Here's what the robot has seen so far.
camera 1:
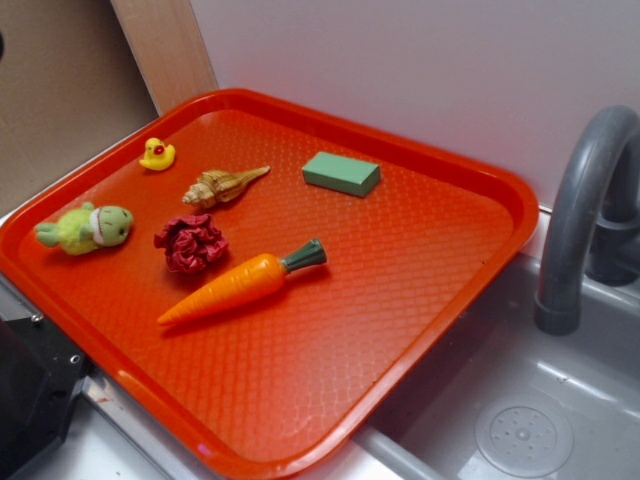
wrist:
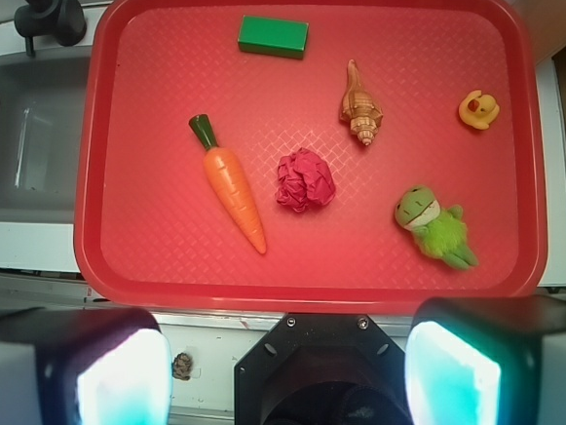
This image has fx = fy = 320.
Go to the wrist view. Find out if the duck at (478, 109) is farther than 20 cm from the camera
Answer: Yes
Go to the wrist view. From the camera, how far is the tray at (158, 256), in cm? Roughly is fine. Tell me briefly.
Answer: About 29 cm.
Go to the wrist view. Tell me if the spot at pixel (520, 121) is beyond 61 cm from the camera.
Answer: No
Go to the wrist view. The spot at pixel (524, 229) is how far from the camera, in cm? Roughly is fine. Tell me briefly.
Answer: 28 cm.
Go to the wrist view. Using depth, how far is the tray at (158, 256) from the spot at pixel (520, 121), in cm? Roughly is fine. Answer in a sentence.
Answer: The distance is about 35 cm.
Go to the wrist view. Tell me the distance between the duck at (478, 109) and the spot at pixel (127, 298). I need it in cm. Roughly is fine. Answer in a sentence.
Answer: My estimate is 35 cm.
